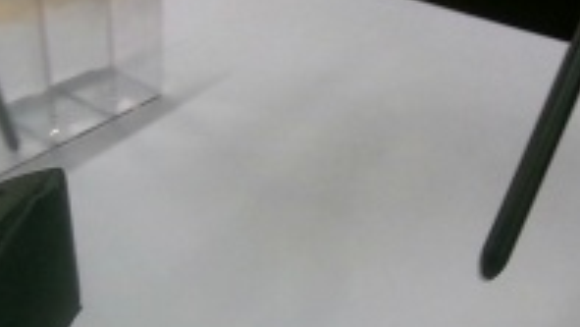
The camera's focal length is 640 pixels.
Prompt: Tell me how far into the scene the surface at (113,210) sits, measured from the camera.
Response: Approx. 12.1 in

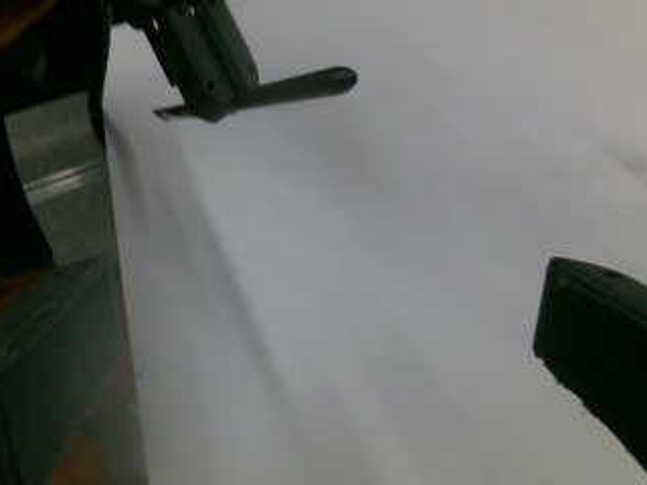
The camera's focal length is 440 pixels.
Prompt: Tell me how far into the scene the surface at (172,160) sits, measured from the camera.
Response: Approx. 12.5 in

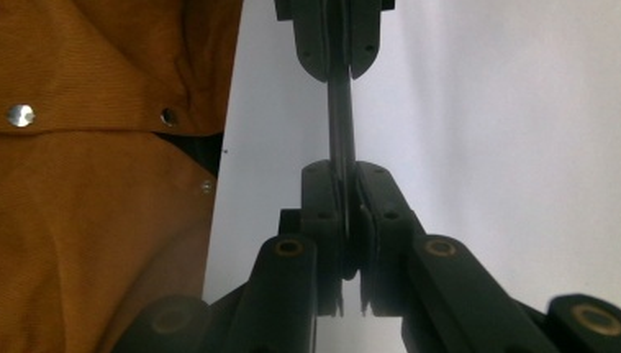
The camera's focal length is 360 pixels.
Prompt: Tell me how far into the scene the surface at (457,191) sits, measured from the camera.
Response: Approx. 6.8 in

